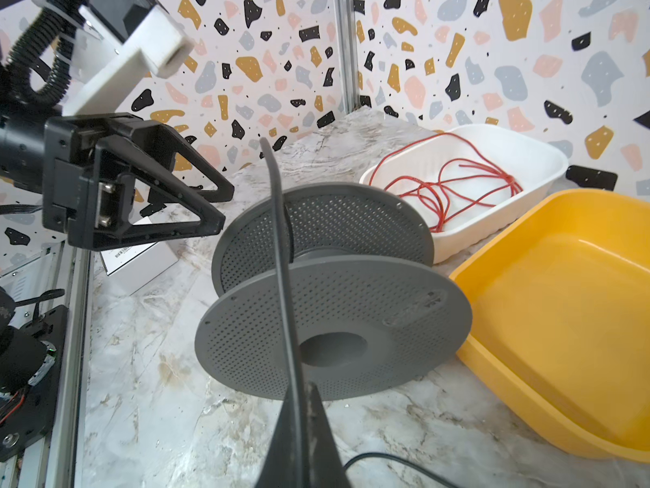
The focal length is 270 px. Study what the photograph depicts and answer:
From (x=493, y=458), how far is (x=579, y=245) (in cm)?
25.5

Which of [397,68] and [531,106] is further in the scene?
[397,68]

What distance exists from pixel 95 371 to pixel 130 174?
0.330 m

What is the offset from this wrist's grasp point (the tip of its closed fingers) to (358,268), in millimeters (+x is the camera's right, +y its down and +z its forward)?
(26, -37, 53)

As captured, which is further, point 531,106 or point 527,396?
point 531,106

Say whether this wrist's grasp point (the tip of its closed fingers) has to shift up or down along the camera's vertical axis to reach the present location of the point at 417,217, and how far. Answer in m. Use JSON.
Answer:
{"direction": "up", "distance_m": 0.067}

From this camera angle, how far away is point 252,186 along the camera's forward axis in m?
0.565

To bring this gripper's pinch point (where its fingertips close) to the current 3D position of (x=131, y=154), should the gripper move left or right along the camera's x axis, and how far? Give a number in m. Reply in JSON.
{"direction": "left", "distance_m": 0.105}

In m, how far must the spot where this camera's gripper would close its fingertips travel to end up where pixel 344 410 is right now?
0.209

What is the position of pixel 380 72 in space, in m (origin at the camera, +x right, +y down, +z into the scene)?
(0.124, -0.374, 0.649)

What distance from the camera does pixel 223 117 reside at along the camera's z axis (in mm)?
612

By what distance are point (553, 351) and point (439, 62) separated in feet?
1.564

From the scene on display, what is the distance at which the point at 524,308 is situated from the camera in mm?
315

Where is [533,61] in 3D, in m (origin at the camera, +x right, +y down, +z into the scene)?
(0.293, -0.243, 0.417)

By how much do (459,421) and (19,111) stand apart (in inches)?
15.61

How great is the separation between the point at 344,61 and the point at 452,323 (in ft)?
2.262

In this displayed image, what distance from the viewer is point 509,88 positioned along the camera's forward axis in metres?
0.456

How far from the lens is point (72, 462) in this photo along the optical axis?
273 millimetres

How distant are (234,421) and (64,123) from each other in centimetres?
27.8

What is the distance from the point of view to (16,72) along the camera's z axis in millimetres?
147

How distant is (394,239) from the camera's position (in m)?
0.207

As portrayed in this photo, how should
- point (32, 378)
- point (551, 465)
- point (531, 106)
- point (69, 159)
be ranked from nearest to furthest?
point (69, 159), point (551, 465), point (32, 378), point (531, 106)

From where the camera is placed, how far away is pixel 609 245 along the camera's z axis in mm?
339

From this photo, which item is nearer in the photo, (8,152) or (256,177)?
(8,152)

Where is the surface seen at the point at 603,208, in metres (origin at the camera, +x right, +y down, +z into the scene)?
(0.299, -0.037, 0.327)

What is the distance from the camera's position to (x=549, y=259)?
348 mm

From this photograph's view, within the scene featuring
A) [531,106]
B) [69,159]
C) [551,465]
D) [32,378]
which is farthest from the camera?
[531,106]
